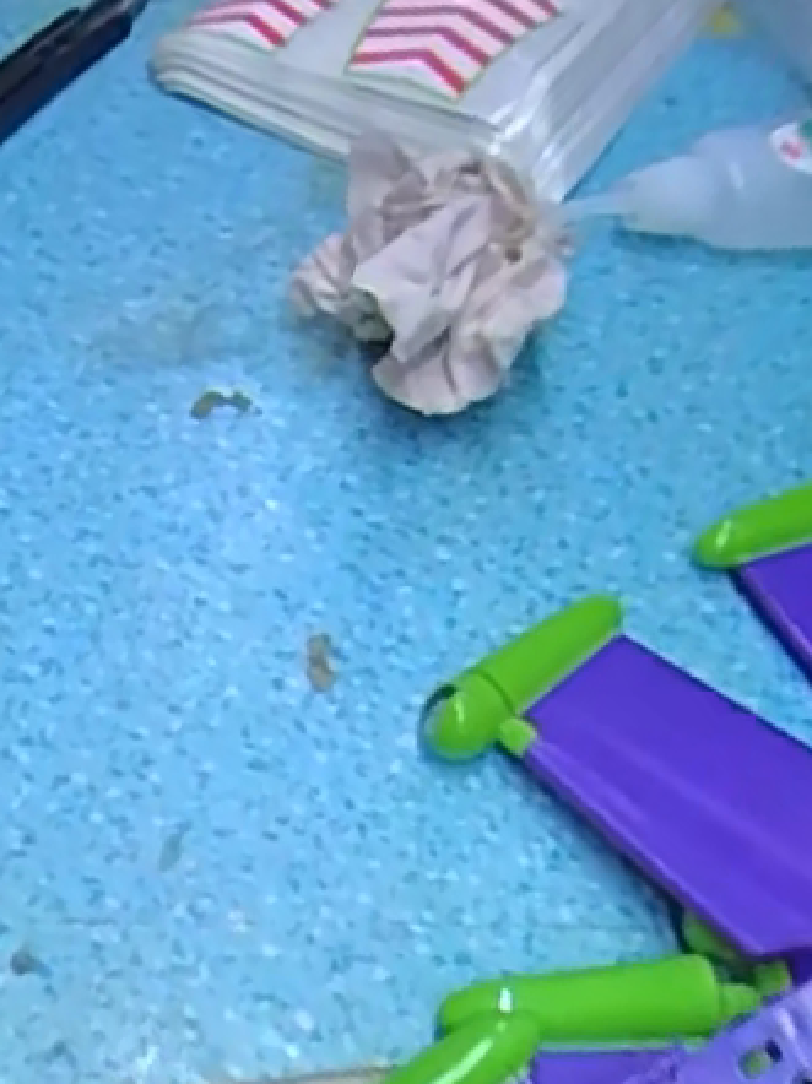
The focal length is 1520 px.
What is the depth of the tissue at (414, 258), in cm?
29.3
